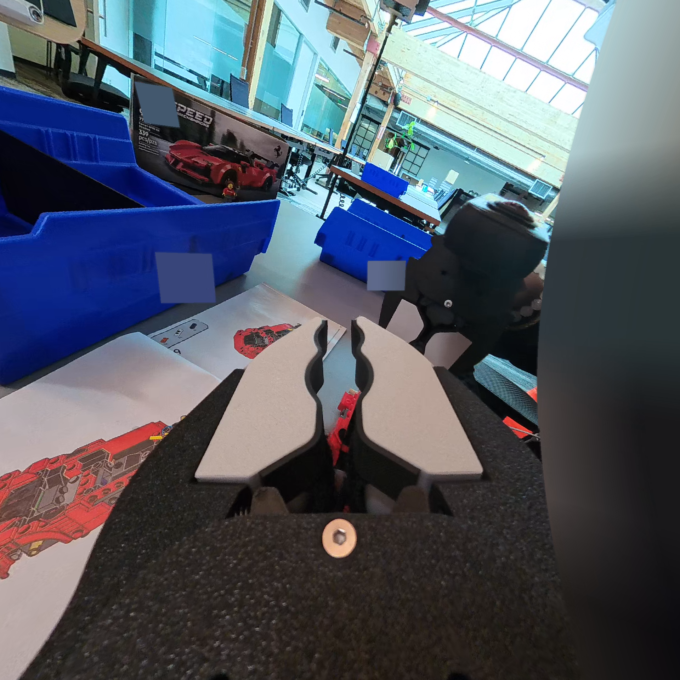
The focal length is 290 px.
Operator: When you look at this picture and think about how far things are from the camera, which would you say is nearer, the spot at (x=217, y=378) or the spot at (x=480, y=233)?
Robot: That's the spot at (x=480, y=233).
Operator: distance camera the spot at (x=524, y=46)
Robot: 4.67 metres or so.
Operator: Looking at this photo, what's the depth of the spot at (x=215, y=78)?
Robot: 4.29 metres from the camera.
Operator: Tell me the distance from the camera to the spot at (x=454, y=39).
Robot: The depth is 5.00 metres.
